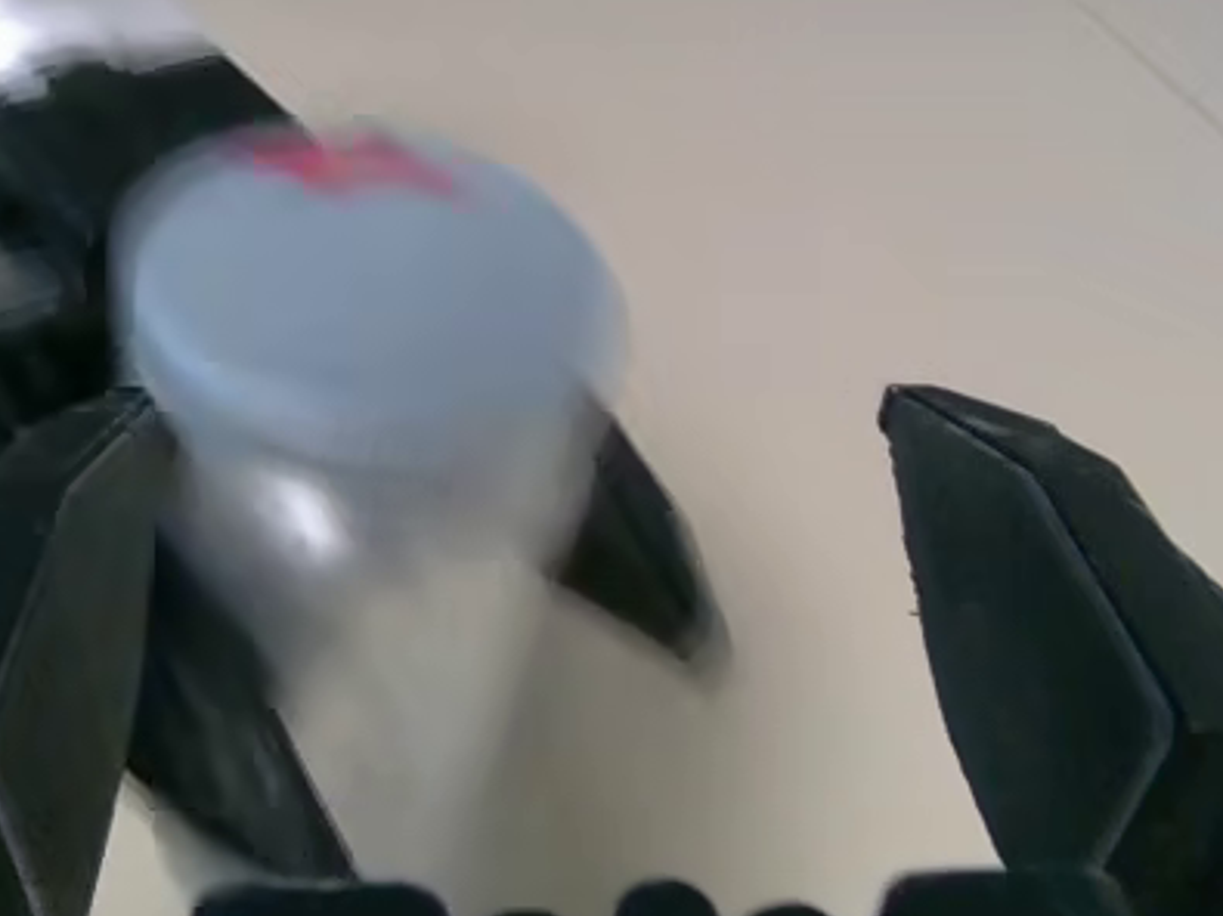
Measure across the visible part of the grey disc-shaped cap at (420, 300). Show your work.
Physical size ≈ 5.2 cm
Edges: (119, 300), (614, 300)
Apparent size = 614 - 119 = 495 px
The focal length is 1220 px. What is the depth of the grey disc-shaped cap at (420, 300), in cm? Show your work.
Distance = focal length × physical size / apparent size = 1220 × 5.2 / 495 = 12.8 cm
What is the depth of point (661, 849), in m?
0.258
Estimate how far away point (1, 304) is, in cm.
14.6
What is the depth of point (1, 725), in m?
0.074
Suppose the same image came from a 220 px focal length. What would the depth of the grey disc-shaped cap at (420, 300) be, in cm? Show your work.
Distance = focal length × physical size / apparent size = 220 × 5.2 / 495 = 2.3 cm
